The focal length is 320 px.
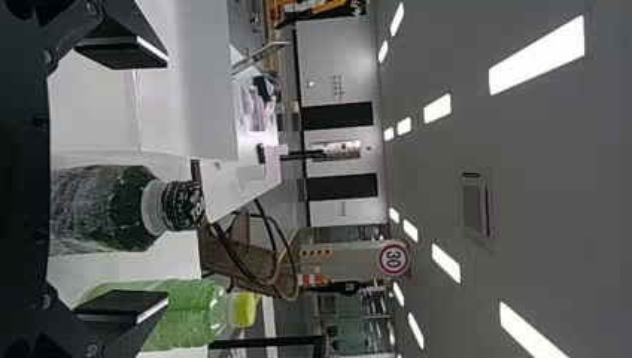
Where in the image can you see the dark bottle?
[103, 208]

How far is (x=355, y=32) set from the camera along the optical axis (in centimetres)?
727.3
